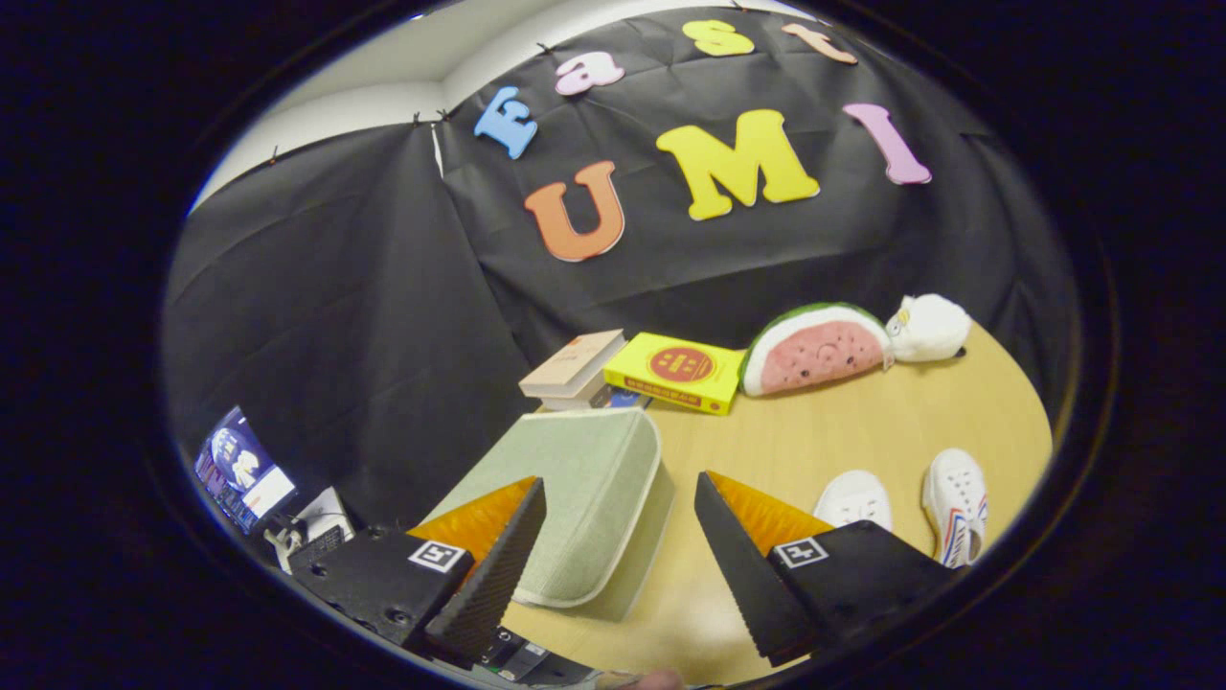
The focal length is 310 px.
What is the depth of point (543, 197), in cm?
86.9
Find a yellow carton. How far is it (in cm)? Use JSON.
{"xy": [683, 372], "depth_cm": 57.3}
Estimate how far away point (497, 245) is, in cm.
98.8
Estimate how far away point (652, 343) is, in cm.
67.0
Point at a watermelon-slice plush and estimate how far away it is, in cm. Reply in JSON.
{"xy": [824, 343], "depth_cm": 45.3}
